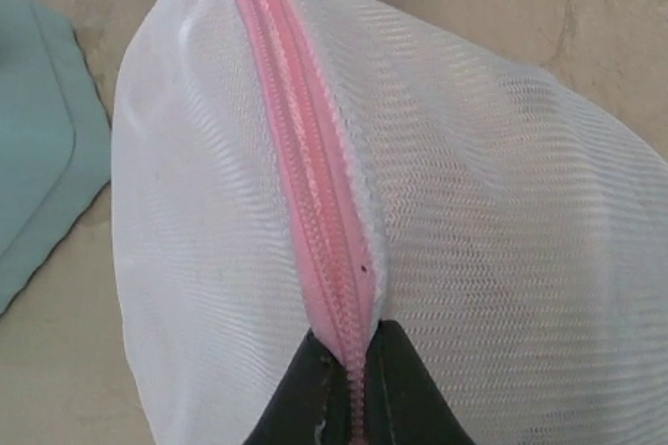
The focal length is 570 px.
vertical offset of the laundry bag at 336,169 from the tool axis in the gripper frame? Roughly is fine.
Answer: up 3 centimeters
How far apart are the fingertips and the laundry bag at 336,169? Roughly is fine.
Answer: about 3 centimeters
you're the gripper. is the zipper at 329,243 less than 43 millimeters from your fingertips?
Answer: yes
